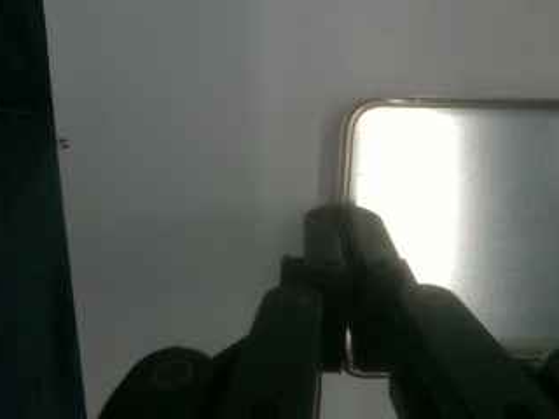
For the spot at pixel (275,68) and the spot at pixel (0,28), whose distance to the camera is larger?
The spot at pixel (0,28).
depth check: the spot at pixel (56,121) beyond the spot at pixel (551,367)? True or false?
True.
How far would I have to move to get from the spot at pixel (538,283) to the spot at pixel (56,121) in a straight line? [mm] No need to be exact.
157 mm.
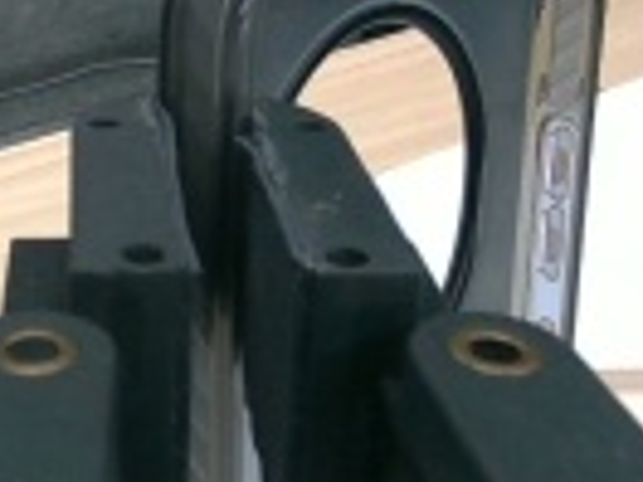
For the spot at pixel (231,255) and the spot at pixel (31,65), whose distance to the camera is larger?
The spot at pixel (31,65).
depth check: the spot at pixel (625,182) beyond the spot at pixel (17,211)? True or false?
True.
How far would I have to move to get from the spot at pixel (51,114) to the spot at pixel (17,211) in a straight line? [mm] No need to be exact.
1133 mm.
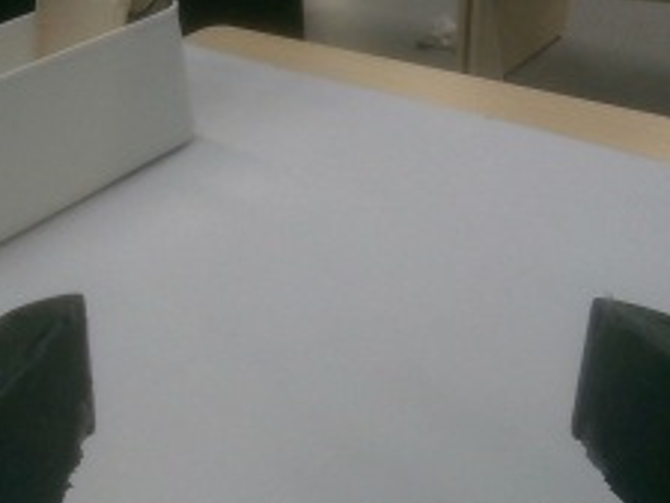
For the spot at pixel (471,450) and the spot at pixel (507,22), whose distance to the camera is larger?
The spot at pixel (507,22).
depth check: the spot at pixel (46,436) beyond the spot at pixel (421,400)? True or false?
False.
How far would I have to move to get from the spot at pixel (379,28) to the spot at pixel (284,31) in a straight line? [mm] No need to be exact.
1113 mm.
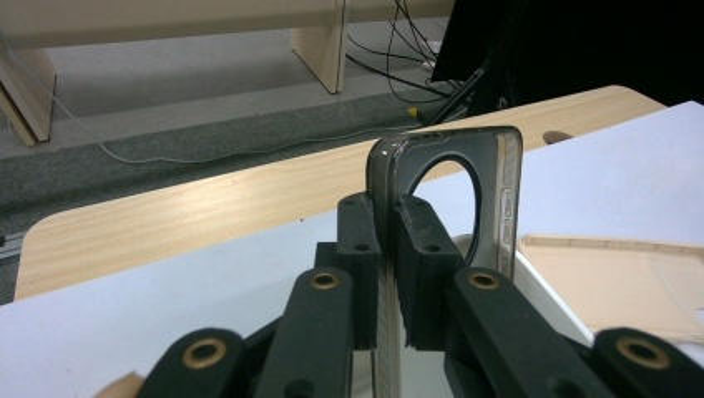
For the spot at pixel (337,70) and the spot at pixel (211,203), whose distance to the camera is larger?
The spot at pixel (337,70).
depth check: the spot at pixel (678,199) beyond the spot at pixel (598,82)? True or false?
False.
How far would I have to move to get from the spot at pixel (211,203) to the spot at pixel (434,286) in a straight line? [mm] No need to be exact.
280 mm.
